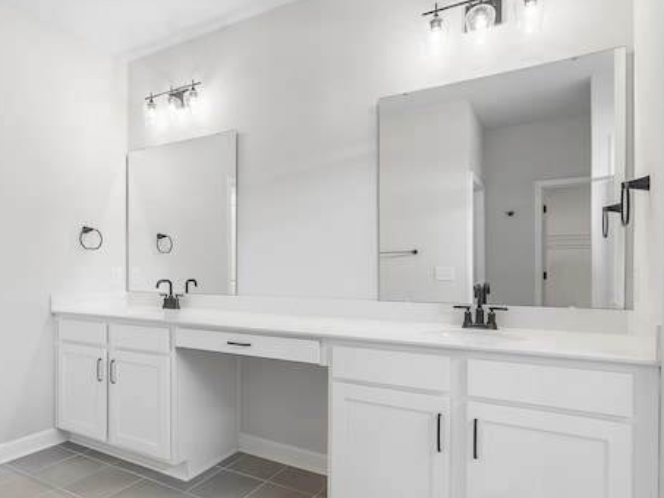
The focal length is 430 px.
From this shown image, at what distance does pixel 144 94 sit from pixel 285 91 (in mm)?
1324

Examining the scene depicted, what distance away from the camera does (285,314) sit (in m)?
2.57

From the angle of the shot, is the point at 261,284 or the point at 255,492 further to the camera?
the point at 261,284

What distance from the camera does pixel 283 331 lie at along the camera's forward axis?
192 centimetres

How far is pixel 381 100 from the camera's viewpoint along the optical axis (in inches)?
93.0

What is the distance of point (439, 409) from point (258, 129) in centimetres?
199

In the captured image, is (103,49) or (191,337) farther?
(103,49)

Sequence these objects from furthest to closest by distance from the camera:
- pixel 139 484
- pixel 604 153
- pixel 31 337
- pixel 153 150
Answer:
pixel 153 150, pixel 31 337, pixel 139 484, pixel 604 153

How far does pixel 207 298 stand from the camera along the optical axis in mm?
2885

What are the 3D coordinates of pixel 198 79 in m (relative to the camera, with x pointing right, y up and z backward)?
(-0.93, 1.17, -3.05)

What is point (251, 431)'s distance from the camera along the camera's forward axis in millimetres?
2667

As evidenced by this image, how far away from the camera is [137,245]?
10.7 feet

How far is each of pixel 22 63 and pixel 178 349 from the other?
6.89 feet

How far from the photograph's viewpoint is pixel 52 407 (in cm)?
278

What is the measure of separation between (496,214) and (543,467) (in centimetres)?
111

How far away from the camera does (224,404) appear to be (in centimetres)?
259

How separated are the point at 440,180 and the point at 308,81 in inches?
40.6

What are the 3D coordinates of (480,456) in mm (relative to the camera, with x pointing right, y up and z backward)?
(520, -733, -1491)

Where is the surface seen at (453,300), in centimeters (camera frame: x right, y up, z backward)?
(59, -26, -211)

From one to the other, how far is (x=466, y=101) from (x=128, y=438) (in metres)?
2.58

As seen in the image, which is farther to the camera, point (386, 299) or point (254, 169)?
point (254, 169)

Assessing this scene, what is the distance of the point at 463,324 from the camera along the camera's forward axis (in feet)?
6.64

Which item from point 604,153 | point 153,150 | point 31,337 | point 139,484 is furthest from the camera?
point 153,150
